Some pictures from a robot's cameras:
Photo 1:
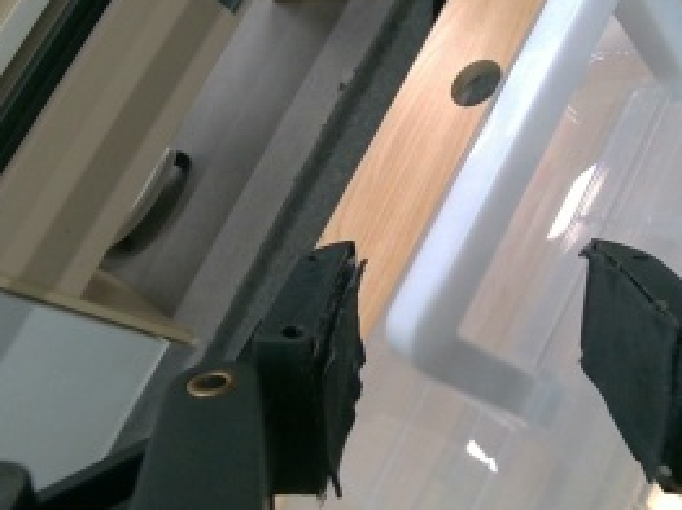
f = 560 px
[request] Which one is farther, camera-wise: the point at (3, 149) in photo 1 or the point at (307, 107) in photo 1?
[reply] The point at (307, 107) in photo 1.
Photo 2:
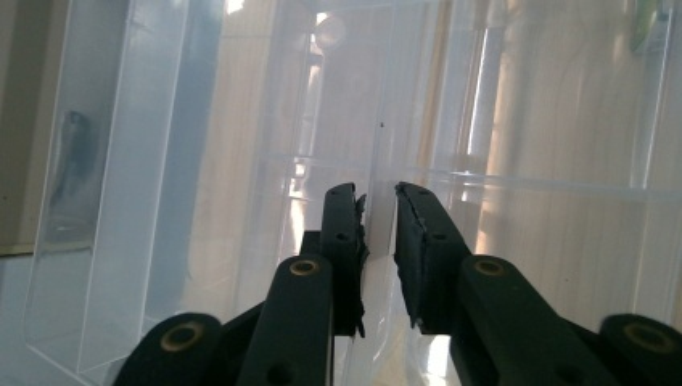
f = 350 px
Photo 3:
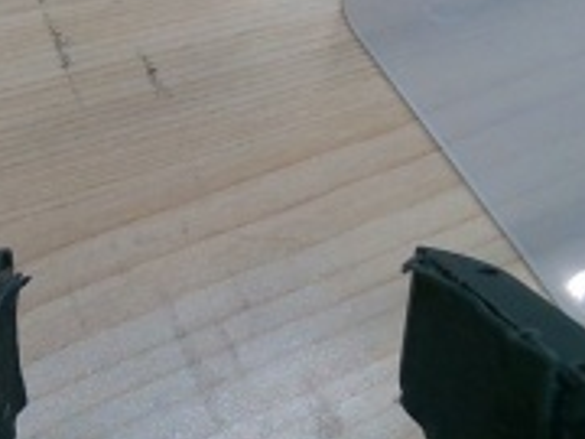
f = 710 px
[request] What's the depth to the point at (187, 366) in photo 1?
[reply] 1.56 metres.
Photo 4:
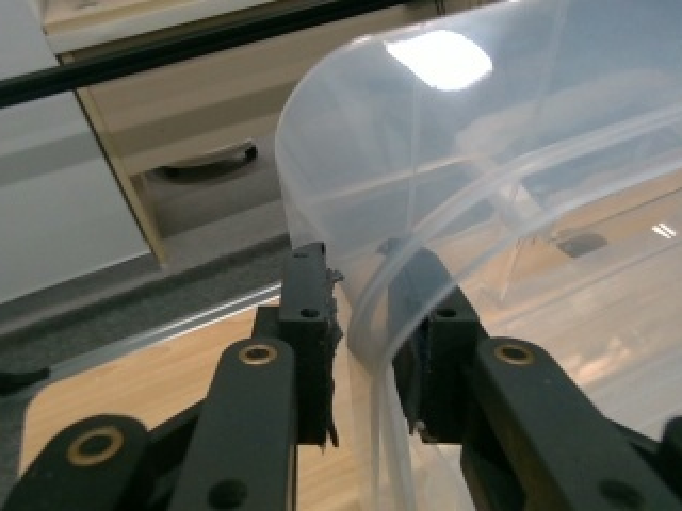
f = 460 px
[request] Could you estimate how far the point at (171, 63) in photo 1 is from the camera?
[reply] 1.37 metres.
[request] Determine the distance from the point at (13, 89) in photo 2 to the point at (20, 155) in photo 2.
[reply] 0.18 metres.
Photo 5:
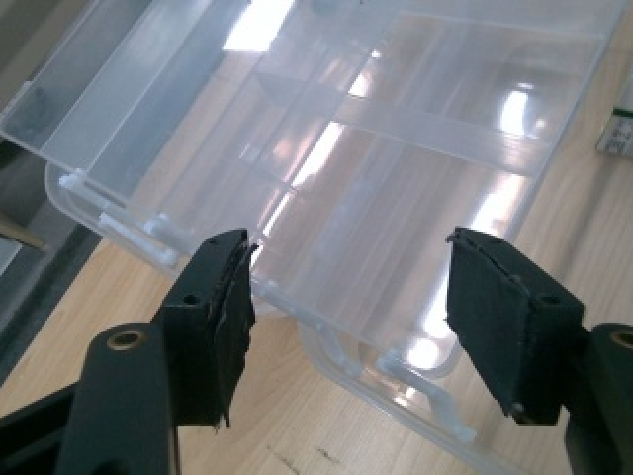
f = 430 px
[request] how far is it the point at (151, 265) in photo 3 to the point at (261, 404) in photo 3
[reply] 0.04 metres.
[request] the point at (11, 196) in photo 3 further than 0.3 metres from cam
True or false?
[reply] False.
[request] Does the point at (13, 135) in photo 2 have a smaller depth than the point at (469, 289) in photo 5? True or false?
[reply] False.
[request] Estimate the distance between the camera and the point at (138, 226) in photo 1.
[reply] 2.00 metres.
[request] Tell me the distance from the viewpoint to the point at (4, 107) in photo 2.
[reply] 0.95 metres.
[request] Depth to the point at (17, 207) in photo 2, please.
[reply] 0.99 metres.
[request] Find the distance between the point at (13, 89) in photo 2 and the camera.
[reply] 0.96 metres.
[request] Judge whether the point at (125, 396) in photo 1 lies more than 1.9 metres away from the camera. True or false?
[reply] False.
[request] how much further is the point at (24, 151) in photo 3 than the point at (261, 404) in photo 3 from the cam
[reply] 0.02 metres.
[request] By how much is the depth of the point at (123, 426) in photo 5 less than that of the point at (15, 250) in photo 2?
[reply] 0.94 metres.
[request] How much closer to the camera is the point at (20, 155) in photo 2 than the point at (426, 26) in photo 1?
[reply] 0.50 metres.
